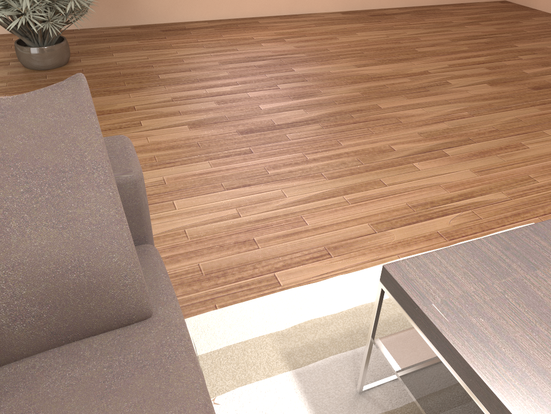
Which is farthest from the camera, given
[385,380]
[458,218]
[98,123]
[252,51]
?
[252,51]

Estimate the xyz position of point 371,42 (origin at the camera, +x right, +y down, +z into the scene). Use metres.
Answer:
(1.00, -1.72, 4.98)

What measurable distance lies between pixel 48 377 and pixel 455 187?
7.54 feet

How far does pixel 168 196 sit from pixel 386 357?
1.51 m

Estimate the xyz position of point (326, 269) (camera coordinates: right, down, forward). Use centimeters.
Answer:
(22, 27, 208)

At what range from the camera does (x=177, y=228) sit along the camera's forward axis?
2286mm

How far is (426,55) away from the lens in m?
4.67

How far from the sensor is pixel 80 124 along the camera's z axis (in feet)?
3.55

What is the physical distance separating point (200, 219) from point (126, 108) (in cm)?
149

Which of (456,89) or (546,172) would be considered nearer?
(546,172)

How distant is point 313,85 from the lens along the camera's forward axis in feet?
12.8

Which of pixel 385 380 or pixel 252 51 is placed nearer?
pixel 385 380

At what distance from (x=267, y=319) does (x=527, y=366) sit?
3.26 ft

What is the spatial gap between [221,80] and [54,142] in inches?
120

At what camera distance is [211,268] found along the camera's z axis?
206 cm

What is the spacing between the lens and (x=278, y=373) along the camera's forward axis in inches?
64.0

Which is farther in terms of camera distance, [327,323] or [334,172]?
[334,172]

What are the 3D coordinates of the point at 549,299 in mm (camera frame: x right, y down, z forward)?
(678, 230, 1181)

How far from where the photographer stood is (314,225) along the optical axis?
234 centimetres

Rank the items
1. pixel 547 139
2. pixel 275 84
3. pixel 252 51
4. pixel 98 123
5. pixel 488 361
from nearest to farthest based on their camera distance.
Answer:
pixel 488 361 < pixel 98 123 < pixel 547 139 < pixel 275 84 < pixel 252 51

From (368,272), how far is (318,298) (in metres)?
0.28

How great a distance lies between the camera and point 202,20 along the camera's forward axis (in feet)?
18.0

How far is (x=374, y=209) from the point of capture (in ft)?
8.08
